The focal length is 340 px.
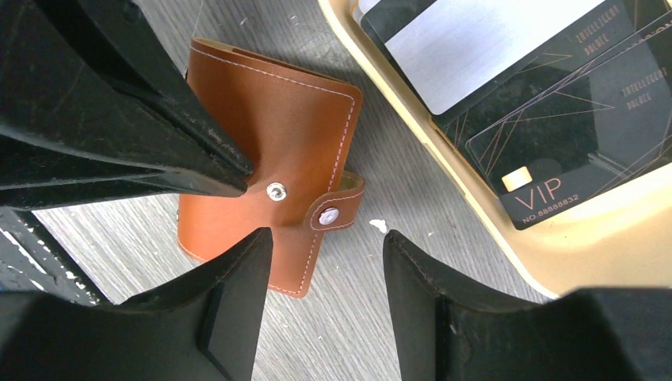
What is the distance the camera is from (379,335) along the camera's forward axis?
8.47 inches

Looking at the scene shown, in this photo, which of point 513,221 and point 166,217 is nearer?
point 513,221

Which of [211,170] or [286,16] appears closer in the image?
[211,170]

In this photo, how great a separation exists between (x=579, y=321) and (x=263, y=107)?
122mm

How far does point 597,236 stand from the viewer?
0.159m

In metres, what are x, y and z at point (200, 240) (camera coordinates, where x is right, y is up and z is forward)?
(-0.065, -0.022, 0.168)

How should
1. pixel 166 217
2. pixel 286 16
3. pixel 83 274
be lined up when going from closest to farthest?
pixel 286 16
pixel 166 217
pixel 83 274

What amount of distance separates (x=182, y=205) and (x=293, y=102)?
0.079 m

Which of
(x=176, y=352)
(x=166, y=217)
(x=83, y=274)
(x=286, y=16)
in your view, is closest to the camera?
(x=176, y=352)

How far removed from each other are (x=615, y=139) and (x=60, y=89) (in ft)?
0.600

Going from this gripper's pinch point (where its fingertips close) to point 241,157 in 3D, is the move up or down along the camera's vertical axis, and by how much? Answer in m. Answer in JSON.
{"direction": "up", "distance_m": 0.032}

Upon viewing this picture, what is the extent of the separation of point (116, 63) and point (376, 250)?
14.6cm

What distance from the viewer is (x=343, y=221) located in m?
0.153

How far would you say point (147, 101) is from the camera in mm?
92

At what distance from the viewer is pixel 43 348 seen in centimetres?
3.7

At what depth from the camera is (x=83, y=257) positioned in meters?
0.216

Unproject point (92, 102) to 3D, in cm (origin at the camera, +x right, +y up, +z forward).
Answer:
(-5.0, 1.9, 7.0)

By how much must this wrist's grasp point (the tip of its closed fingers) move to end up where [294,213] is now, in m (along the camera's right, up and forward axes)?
(-0.014, 0.010, 0.004)

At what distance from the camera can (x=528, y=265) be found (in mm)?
137

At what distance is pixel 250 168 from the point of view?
14.0cm

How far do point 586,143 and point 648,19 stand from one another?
4.6 cm

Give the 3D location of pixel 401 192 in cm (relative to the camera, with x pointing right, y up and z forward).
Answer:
(3.5, 0.1, 17.3)

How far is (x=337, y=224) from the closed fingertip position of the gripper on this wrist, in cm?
0.8

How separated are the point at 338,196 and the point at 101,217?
0.495ft

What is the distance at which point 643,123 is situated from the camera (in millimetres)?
135

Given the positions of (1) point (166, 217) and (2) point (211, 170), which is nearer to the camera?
(2) point (211, 170)

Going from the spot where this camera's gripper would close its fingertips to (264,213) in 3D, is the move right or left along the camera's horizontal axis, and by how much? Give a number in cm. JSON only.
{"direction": "left", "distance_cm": 2.8}
